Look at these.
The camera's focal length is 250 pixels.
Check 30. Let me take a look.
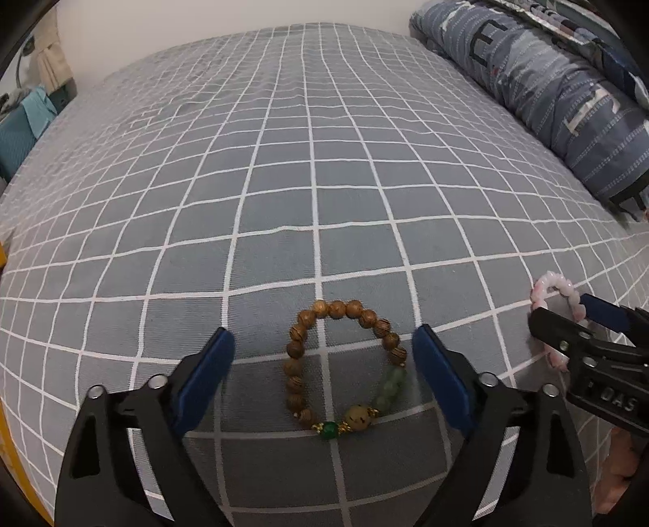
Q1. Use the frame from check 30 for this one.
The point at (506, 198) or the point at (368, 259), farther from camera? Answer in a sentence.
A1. I think the point at (506, 198).

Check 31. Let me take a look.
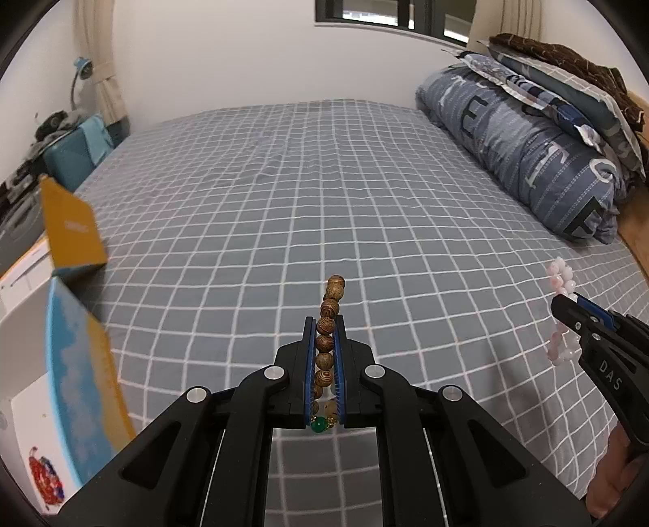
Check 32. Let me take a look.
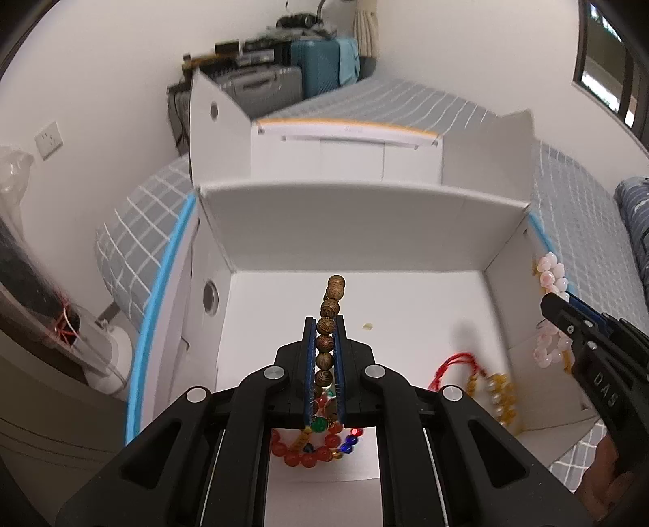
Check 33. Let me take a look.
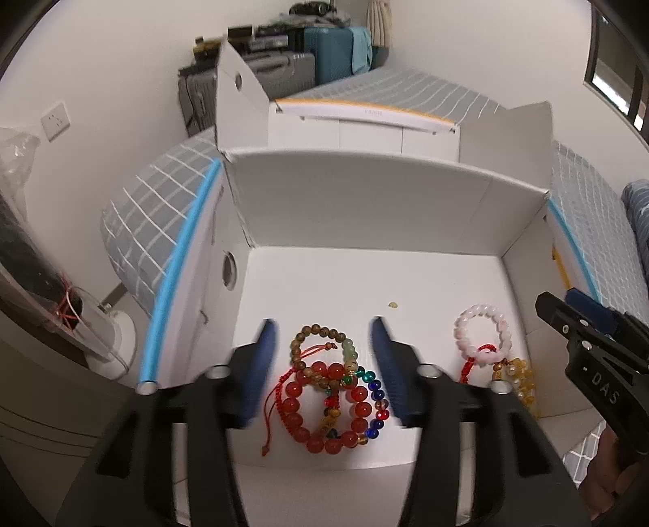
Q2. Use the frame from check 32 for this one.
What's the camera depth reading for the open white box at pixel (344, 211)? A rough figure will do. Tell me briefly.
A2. Roughly 21 cm from the viewpoint.

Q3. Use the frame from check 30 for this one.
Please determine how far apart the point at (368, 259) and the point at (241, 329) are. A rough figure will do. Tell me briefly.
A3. Around 8 cm, point to point.

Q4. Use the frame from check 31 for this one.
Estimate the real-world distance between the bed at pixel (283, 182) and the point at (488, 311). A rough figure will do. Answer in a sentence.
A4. They're about 46 cm apart.

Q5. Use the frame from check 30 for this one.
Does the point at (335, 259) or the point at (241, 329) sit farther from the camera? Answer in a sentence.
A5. It would be the point at (335, 259).

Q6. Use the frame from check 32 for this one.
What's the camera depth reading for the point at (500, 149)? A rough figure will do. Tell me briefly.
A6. Roughly 23 cm.

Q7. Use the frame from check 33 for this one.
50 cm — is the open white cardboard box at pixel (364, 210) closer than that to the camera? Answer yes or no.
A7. Yes.

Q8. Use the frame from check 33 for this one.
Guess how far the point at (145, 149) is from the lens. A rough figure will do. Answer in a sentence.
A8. That's 63 cm.

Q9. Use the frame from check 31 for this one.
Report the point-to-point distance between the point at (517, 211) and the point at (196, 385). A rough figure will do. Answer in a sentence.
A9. It comes to 72 cm.

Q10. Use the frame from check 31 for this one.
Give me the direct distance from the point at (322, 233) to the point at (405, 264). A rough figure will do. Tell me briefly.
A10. Just about 13 cm.

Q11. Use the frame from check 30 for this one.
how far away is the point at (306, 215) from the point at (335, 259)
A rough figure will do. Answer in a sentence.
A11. I get 4 cm.

